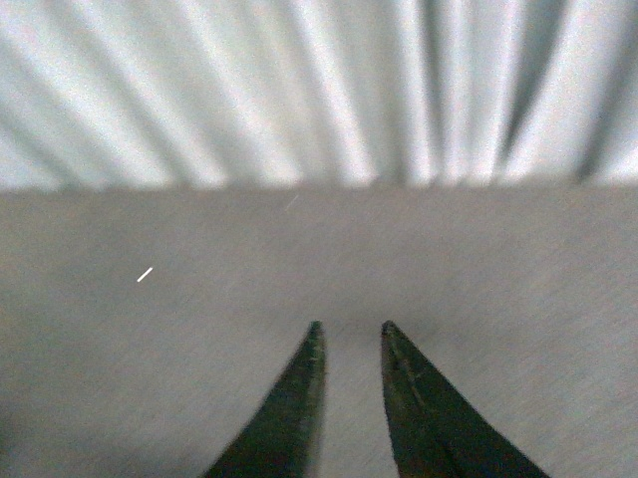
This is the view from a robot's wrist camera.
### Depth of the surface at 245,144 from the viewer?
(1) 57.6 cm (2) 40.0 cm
(1)

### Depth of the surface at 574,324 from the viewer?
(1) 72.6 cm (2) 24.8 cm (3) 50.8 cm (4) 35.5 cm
(4)

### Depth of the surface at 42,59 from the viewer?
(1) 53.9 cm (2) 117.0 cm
(1)

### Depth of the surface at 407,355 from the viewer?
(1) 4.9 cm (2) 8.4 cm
(2)

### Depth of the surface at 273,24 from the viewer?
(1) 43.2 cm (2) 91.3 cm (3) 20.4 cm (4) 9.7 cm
(1)

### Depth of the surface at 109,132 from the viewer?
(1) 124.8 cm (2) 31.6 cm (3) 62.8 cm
(3)

